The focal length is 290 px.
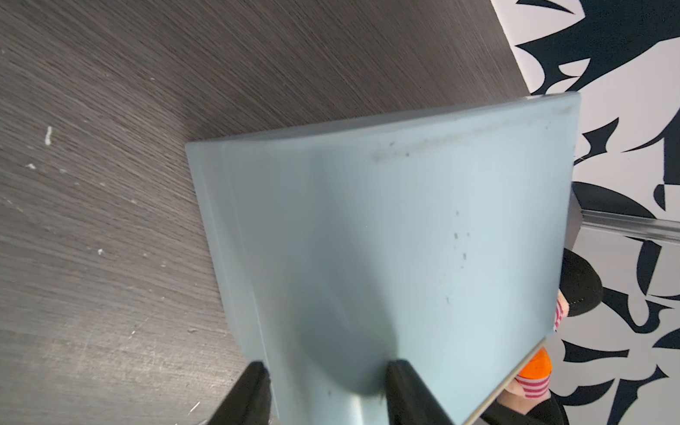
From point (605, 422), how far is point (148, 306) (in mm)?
894

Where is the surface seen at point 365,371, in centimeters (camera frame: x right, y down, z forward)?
(0.7, 4.4, 8.5)

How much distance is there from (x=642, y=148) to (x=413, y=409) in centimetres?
70.0

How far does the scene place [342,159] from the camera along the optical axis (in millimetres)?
69

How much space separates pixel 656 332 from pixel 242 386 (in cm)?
91.9

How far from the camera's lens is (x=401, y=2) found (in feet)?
0.965

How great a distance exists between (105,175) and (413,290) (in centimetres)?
19.0

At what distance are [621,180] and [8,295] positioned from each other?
0.905 m

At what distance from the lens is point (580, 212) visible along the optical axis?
2.463 feet

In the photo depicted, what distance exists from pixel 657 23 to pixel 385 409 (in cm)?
51.9

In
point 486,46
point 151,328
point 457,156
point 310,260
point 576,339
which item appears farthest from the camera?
point 576,339

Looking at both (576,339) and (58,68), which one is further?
(576,339)

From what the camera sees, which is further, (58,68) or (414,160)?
(58,68)

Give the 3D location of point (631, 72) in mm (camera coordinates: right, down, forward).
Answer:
(400, -181, 426)

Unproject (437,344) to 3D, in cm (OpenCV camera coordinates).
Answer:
(3.5, 4.4, 10.6)

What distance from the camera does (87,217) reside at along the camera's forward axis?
16.8 centimetres

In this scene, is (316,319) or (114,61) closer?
(316,319)

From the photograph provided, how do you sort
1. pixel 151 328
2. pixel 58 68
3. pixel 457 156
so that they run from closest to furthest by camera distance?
pixel 457 156 → pixel 58 68 → pixel 151 328

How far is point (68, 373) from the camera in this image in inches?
6.85

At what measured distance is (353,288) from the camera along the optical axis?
7.8 cm

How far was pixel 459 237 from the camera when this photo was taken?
0.104 metres

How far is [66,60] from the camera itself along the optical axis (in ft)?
0.502

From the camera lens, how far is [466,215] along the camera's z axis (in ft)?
0.345
